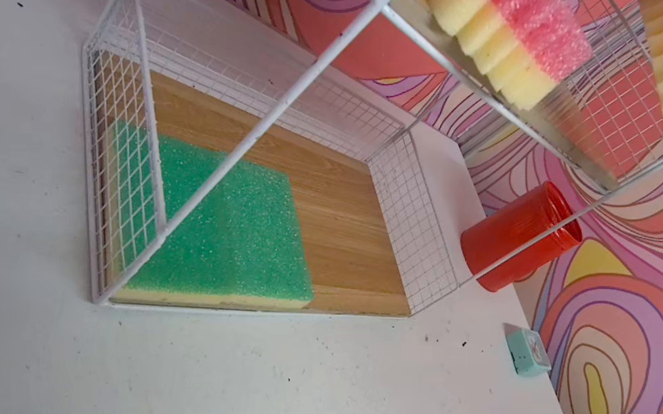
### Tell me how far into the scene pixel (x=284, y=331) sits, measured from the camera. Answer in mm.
377

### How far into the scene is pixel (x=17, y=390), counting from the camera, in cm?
25.5

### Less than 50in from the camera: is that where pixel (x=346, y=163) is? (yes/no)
yes

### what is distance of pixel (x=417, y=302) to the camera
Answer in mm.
492

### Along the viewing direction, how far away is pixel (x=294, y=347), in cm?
37.5

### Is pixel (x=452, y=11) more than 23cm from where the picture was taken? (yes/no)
no

